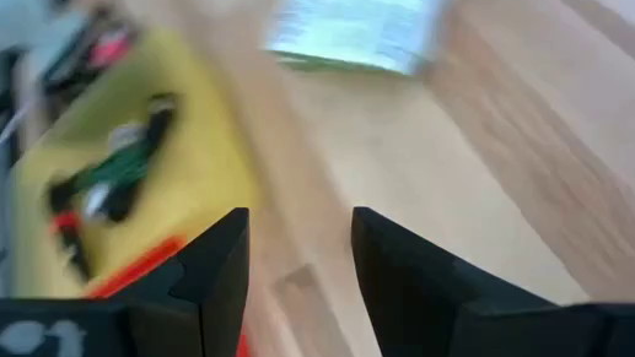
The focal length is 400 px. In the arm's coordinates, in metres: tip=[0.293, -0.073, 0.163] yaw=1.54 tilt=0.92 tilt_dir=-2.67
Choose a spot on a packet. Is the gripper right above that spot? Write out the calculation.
Packet: pixel (365, 6)
Spot straight below the gripper: (437, 284)
Gap right in the image: about -0.007 m
Gap up in the image: about 0.183 m
Image right, in the arm's axes = (cos(yaw), sin(yaw)) = (cos(1.54), sin(1.54)) = (0.031, 1.000)
Image up, in the arm's axes = (-sin(yaw), cos(yaw)) = (-1.000, 0.031)
Move = gap right * image right + gap up * image up = -0.007 * (0.031, 1.000) + 0.183 * (-1.000, 0.031) = (-0.183, -0.001) m
New position = tip + move = (0.293, -0.073) + (-0.183, -0.001) = (0.110, -0.074) m
Distance to move = sqrt((-0.183)^2 + (-0.001)^2) = 0.183 m
Lined up (within 0.02 m)? 0.183 >= 0.02, so no
